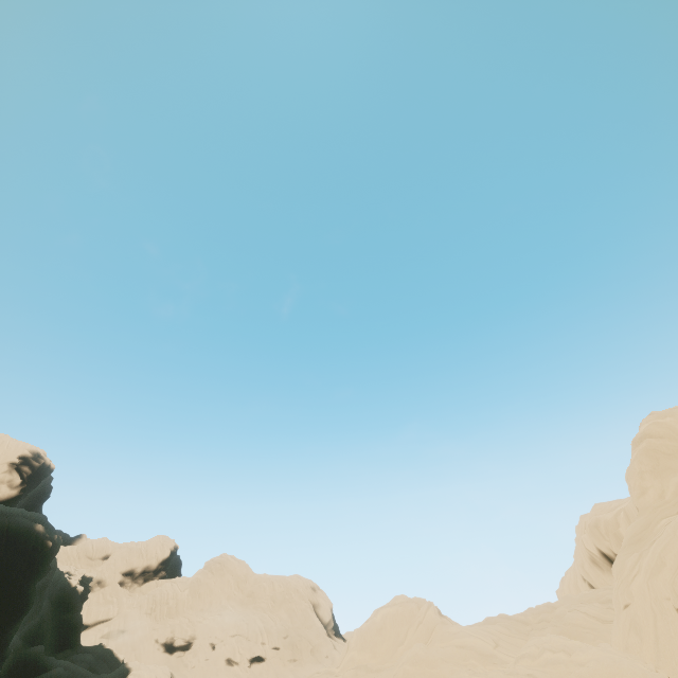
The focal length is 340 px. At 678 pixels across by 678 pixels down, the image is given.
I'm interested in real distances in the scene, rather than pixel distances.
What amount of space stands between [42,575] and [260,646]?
152 feet

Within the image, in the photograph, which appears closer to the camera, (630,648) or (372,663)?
(630,648)

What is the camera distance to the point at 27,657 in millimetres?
35938

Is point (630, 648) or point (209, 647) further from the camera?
point (209, 647)

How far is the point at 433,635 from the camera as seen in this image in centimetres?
2033

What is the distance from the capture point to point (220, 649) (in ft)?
211

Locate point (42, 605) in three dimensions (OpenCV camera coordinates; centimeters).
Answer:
(-3417, 3075, 3912)

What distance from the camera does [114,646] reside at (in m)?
65.3

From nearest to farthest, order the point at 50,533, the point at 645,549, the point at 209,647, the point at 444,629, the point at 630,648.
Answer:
the point at 630,648, the point at 645,549, the point at 444,629, the point at 50,533, the point at 209,647

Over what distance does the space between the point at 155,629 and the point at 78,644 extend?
26.2m

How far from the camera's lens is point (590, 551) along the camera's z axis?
27219 millimetres

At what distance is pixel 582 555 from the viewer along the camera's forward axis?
1118 inches

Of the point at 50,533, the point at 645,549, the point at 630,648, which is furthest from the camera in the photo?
the point at 50,533

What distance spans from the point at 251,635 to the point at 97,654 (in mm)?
29362

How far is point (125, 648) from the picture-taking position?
65.2m

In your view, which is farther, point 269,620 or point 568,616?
point 269,620

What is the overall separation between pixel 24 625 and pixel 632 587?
176ft

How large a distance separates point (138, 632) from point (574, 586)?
266ft

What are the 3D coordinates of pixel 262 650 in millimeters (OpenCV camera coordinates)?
(-14273, 57980, 63000)

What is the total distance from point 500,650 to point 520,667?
6826 millimetres

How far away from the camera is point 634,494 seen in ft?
68.1

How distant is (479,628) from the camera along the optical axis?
20734mm

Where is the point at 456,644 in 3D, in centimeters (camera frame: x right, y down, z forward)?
(637, 1664, 1845)
